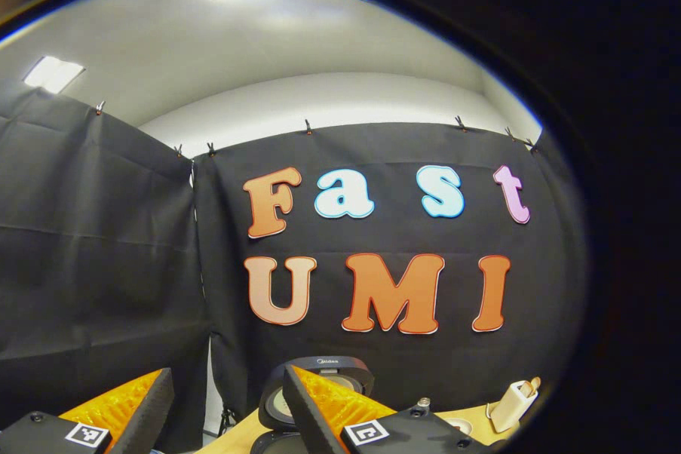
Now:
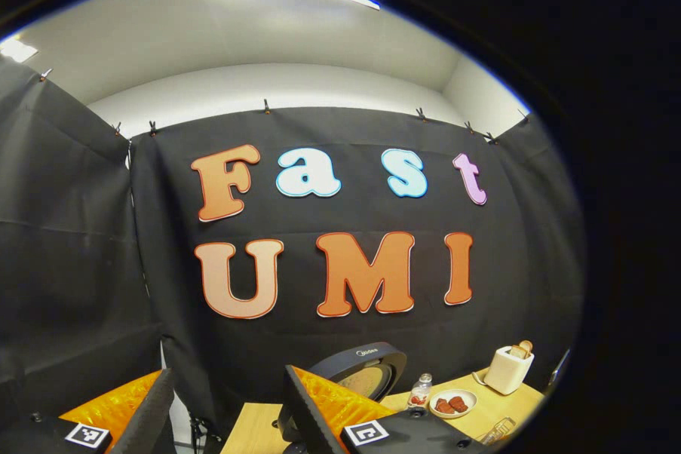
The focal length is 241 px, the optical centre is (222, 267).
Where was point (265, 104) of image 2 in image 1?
[306, 124]
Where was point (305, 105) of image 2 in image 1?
[345, 124]
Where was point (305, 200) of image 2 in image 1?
[340, 221]
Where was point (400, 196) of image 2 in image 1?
[433, 216]
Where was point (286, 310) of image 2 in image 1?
[315, 321]
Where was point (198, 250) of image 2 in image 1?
[247, 262]
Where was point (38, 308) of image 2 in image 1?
[109, 300]
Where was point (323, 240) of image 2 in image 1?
[352, 260]
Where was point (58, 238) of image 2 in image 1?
[129, 249]
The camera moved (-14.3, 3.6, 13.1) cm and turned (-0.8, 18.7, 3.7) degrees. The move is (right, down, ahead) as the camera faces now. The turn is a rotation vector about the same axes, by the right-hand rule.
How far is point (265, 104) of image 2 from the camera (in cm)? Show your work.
In image 1: (306, 124)
Lens distortion: too large to triangulate
Depth ~ 83.5 cm
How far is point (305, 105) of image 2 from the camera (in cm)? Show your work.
In image 1: (345, 124)
Lens distortion: too large to triangulate
Depth ~ 81.1 cm
